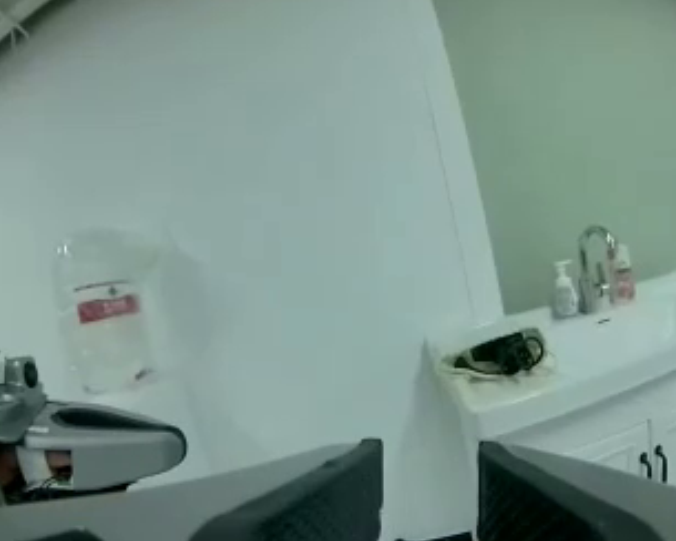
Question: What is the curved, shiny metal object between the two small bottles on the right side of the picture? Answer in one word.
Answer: Faucet

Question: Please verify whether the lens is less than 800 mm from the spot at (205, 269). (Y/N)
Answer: N.

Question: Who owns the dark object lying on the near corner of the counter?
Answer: The photo can't tell.

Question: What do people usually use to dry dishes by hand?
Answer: A dish towel.

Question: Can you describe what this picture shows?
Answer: A tilted view past dark gripper jaws shows a white wall with a clear plastic container on the left and a white sink counter with a faucet and bottles on the right.

